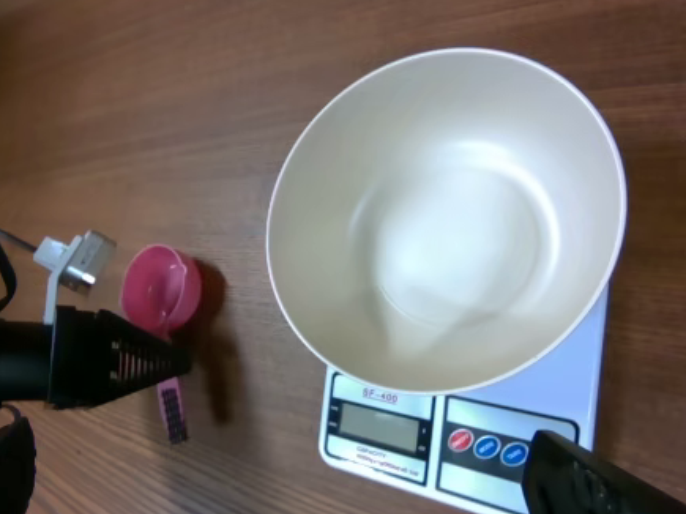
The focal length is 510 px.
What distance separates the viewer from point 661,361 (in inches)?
11.09

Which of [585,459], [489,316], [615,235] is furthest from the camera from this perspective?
[489,316]

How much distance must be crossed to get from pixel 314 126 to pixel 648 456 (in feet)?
0.791

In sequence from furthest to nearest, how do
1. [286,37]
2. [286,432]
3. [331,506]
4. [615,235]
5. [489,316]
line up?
[286,37]
[286,432]
[331,506]
[489,316]
[615,235]

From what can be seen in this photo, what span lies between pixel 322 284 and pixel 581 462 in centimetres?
22.3

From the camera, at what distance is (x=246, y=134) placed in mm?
445

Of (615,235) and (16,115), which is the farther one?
(16,115)

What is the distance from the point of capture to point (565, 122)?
0.240m

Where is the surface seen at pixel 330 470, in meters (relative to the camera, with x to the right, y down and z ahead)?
(-0.009, 0.144, 0.343)

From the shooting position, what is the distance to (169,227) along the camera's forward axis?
462mm

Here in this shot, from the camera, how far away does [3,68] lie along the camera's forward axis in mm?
689

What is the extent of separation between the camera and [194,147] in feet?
1.545

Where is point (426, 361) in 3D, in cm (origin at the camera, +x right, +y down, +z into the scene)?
(4.3, 5.5, 27.5)

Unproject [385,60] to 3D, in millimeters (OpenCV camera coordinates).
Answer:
(31, -150, 399)

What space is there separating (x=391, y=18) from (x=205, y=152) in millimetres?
195

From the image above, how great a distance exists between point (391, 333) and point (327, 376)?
6.3 cm

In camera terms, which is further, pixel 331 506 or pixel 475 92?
pixel 331 506

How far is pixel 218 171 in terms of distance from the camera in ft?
1.477

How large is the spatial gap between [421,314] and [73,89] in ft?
1.731

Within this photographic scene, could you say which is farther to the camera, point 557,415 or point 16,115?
point 16,115

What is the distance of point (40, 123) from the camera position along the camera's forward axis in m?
0.608

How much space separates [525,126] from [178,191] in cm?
31.6

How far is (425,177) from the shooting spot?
31.4 centimetres
